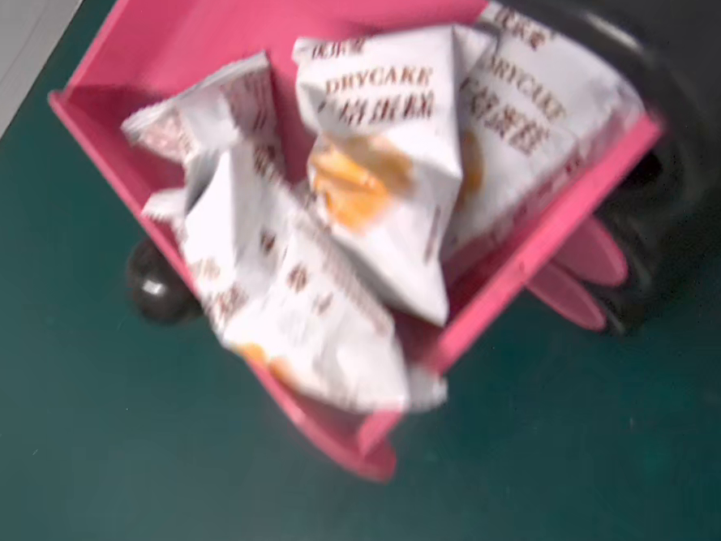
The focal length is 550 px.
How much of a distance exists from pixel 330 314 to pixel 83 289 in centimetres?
30.7

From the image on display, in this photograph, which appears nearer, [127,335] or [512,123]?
[512,123]

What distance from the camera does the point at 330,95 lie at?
167 millimetres

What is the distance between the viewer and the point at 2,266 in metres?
0.408

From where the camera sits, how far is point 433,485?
0.271 meters

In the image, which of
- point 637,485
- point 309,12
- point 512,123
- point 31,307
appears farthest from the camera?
point 31,307

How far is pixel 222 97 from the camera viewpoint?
17.5cm

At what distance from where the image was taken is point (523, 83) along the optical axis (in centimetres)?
15.9

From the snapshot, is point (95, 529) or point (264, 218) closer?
point (264, 218)

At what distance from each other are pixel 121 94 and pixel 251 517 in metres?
0.212

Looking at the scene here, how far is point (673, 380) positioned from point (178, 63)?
0.808ft

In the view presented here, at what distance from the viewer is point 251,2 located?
216mm

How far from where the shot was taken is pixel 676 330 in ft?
0.891

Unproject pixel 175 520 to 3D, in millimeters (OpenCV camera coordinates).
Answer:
(-108, 137, 297)

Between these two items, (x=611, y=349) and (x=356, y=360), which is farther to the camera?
(x=611, y=349)

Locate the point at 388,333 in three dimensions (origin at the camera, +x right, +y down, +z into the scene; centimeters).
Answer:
(0.6, 1.4, 13.5)

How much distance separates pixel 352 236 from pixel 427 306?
0.083ft

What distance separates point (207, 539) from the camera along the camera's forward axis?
29.0 centimetres

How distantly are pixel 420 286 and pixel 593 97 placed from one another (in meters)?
0.059

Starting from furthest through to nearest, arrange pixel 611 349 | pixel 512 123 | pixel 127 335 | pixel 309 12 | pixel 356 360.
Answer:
pixel 127 335 → pixel 611 349 → pixel 309 12 → pixel 512 123 → pixel 356 360

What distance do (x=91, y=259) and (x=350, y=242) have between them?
0.303 meters

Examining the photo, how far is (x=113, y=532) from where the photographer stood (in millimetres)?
304

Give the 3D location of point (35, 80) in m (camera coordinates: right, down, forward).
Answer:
(-0.324, -0.179, 0.503)
